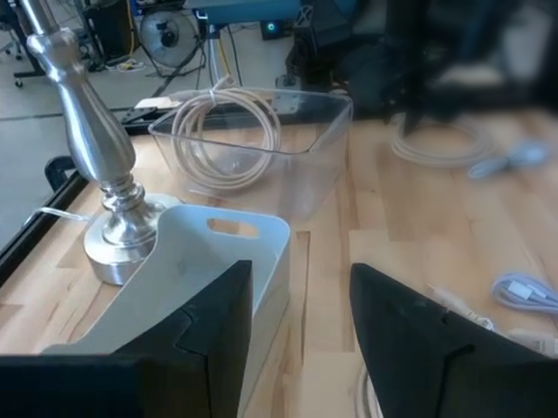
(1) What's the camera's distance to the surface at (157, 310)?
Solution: Around 36.3 cm.
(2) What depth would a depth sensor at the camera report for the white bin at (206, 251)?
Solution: Around 39.4 cm.
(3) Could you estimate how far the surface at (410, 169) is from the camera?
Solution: Around 53.7 cm.
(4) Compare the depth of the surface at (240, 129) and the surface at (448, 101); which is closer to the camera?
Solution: The surface at (448, 101).
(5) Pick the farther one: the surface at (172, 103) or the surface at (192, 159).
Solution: The surface at (172, 103).
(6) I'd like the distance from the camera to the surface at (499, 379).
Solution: Around 4.8 cm.
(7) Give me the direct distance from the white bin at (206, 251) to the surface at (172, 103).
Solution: Around 51.2 cm.
